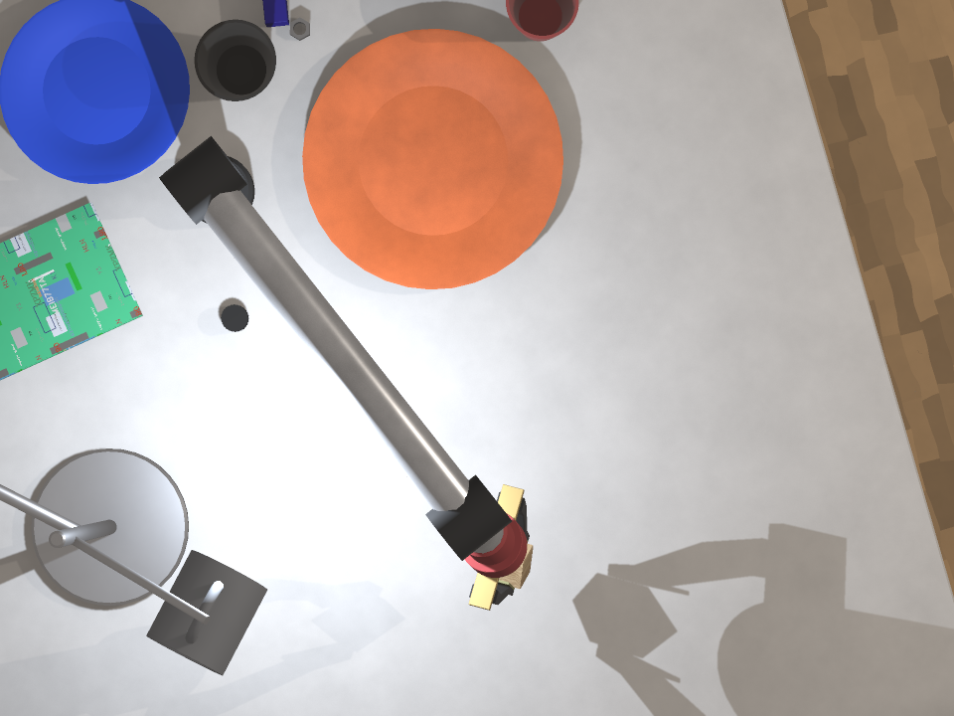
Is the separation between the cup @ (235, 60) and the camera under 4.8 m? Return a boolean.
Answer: true
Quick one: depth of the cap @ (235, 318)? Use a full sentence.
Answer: The distance between the lens and the cap @ (235, 318) is 3.31 m.
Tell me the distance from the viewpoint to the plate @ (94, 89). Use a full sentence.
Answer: Measured from the camera, the plate @ (94, 89) is 3.33 m away.
